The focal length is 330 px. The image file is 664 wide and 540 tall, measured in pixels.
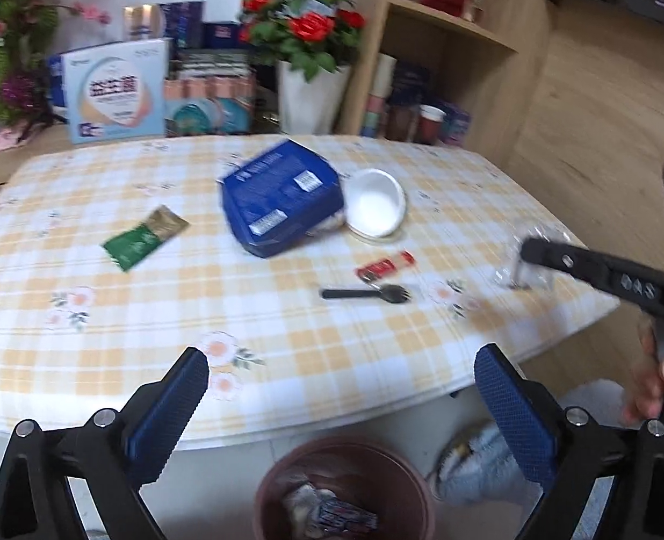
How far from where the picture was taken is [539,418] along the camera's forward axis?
0.217 ft

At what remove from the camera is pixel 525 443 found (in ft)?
0.228

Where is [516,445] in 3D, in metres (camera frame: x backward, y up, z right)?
(-0.074, -0.051, 0.052)

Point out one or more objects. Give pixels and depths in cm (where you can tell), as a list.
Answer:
- grey slipper [475,471]
- brown bin [265,503]: 38.4 cm
- blue box [281,197]: 38.3 cm
- green sachet [142,237]: 35.3 cm
- black spoon [368,295]: 36.9 cm

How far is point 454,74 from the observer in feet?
2.975

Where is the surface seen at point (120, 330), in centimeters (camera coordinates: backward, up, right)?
(-27.5, -6.2, -20.8)

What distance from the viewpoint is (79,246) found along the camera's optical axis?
1.113 ft

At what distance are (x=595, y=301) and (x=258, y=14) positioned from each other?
35.12 inches

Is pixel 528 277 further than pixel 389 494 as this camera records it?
No

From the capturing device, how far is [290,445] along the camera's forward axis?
2.217 ft

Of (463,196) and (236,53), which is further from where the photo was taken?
(236,53)

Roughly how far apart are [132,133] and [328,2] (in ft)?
1.769

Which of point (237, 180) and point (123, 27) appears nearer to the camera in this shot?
point (237, 180)

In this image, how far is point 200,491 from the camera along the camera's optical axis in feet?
1.802

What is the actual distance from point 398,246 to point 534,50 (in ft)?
2.550

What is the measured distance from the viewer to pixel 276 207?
37.3 cm

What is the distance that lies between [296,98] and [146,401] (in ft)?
2.394

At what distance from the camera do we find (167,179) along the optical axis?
0.482m
